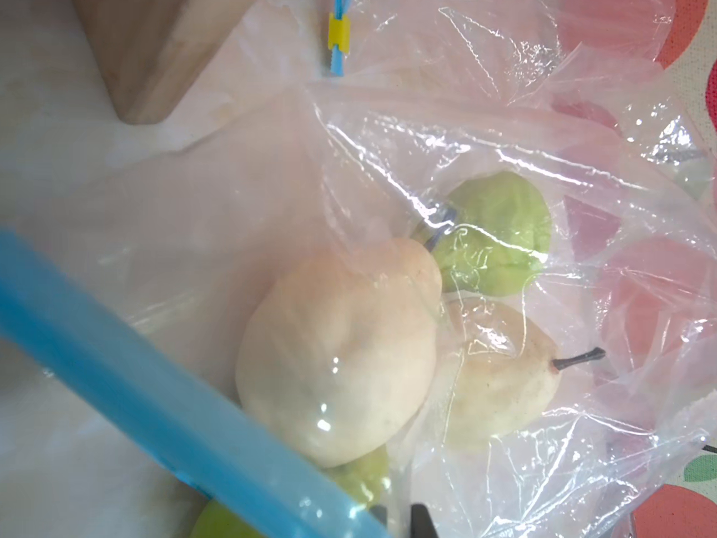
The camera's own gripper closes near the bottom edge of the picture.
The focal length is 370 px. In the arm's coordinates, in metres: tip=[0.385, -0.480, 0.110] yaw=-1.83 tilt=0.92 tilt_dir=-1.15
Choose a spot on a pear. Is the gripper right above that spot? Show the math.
Pear: pixel (371, 330)
Where the gripper would land: (249, 448)
Error right in the picture ~ 0.012 m
Error up in the picture ~ 0.046 m
Picture right, in the arm's axes = (cos(yaw), sin(yaw)) = (cos(-1.83), sin(-1.83)) = (-0.256, -0.967)
Picture up, in the arm's axes = (-sin(yaw), cos(yaw)) = (0.967, -0.256)
Move = error right * picture right + error up * picture up = 0.012 * (-0.256, -0.967) + 0.046 * (0.967, -0.256) = (0.041, -0.023) m
Target = tip + move = (0.385, -0.480) + (0.041, -0.023) = (0.426, -0.503) m
Length of the move = sqrt(0.041**2 + (-0.023)**2) = 0.047 m
Lined up (within 0.02 m)? 0.047 >= 0.02, so no
